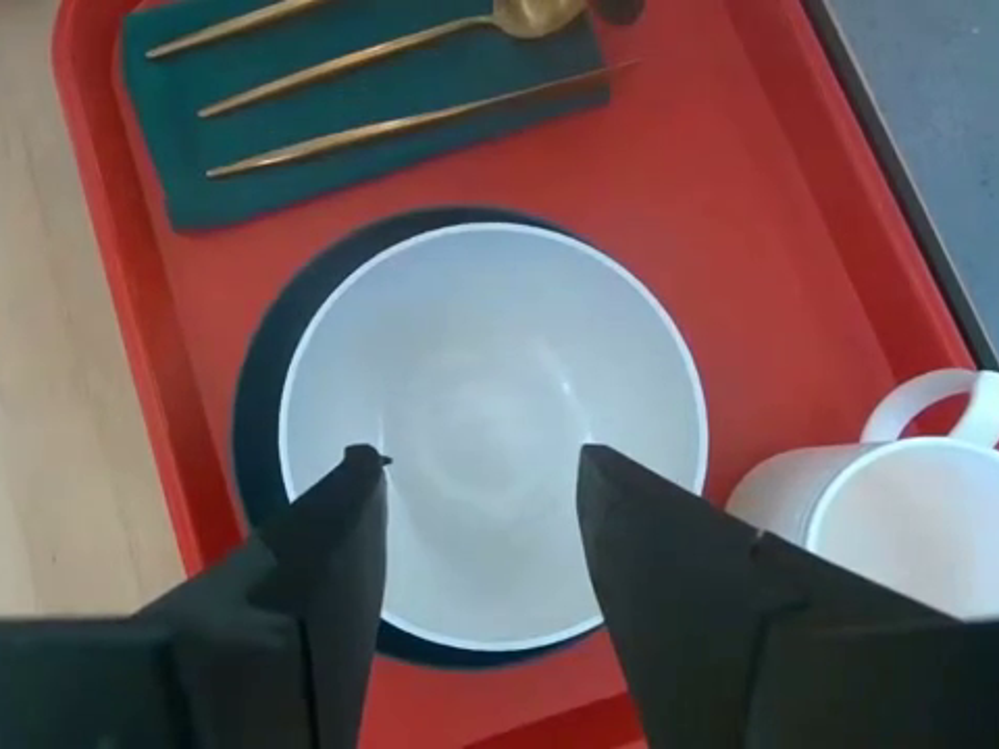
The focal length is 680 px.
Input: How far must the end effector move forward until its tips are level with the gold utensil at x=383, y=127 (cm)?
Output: 26.5 cm
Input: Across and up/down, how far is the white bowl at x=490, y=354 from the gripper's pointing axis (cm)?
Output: right 2.6 cm, down 4.0 cm
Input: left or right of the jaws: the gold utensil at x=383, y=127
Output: left
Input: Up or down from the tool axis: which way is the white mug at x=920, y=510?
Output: down
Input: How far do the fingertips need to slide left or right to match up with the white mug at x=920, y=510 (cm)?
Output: right 15.7 cm
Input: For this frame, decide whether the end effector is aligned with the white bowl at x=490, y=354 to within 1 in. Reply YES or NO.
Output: NO
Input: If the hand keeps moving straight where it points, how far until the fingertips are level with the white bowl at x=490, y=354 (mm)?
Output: 181 mm
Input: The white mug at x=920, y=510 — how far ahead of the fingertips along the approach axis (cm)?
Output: 9.2 cm
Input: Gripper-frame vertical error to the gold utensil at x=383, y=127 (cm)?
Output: up 5.2 cm
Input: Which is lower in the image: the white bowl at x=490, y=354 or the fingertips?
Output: the fingertips
